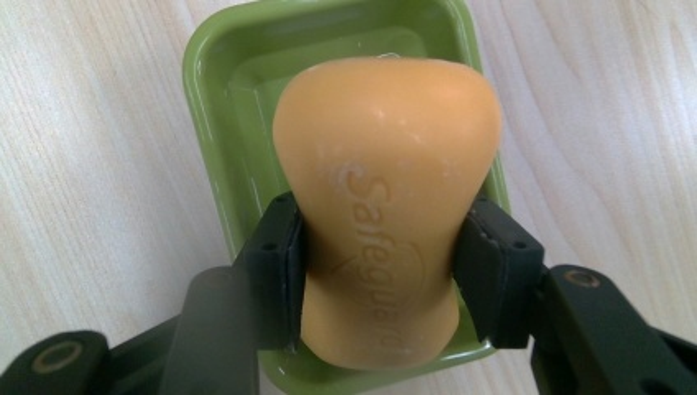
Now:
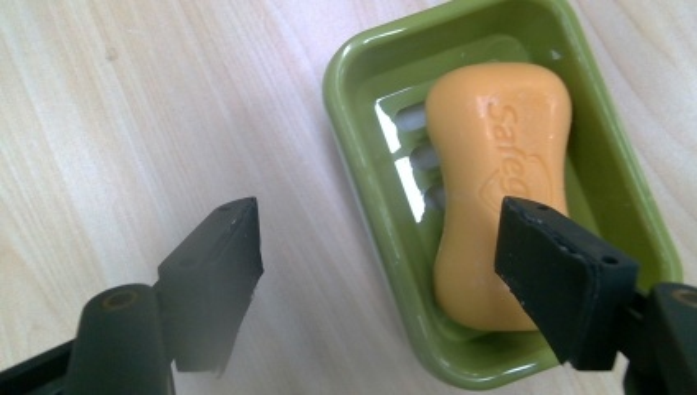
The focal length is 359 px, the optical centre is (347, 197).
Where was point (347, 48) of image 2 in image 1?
[208, 28]
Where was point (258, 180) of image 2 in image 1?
[127, 156]
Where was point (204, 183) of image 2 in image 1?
[63, 153]
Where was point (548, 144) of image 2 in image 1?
moved
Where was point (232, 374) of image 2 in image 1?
hidden
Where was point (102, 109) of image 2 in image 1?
out of view
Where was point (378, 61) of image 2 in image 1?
[255, 43]
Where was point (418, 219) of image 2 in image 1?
hidden
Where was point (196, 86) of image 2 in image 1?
[54, 36]
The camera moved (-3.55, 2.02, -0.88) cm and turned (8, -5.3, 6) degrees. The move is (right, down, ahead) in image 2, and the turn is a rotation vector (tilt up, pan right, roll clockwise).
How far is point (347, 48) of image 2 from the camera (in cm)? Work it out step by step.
Same point in image 1: (208, 28)
Lens distortion: small
Corrected for the turn = (208, 28) rotated by (-8, 5.3, -6) degrees = (238, 102)
Parallax in x = 238 - 347 = -109 px
Pixels from centre = 238 - 347 = -109 px
Depth = (focal length * move right - pixels from centre * move ahead) / parallax = (359 * (-3.55) - (-109) * (-0.88)) / (-109) = (-1274.45 - 95.92) / (-109) = -1370.37 / (-109) = 12.6 cm
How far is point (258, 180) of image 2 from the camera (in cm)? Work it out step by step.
Same point in image 1: (127, 156)
Lens distortion: small
Corrected for the turn = (127, 156) rotated by (-8, 5.3, -6) degrees = (170, 227)
Parallax in x = 170 - 258 = -88 px
Pixels from centre = 170 - 347 = -177 px
Depth = (focal length * move right - pixels from centre * move ahead) / parallax = (359 * (-3.55) - (-177) * (-0.88)) / (-88) = (-1274.45 - 155.76) / (-88) = -1430.21 / (-88) = 16.3 cm
